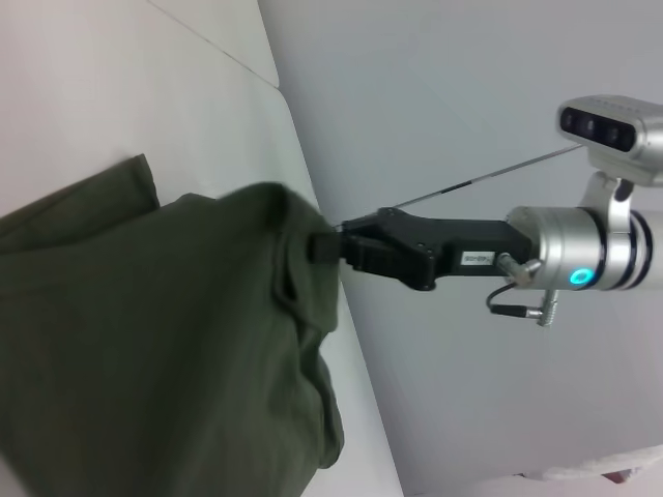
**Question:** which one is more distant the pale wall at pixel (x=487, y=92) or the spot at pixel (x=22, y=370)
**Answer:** the pale wall at pixel (x=487, y=92)

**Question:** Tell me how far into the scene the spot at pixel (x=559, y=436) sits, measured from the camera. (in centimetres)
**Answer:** about 79.2 cm

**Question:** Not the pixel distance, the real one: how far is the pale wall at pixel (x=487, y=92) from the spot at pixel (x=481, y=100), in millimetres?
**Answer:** about 12 mm

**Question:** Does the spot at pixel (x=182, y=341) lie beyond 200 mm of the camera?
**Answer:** yes

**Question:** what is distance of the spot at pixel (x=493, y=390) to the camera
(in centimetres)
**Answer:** about 81.2 cm

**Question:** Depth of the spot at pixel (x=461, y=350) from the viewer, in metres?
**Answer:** about 0.823 m

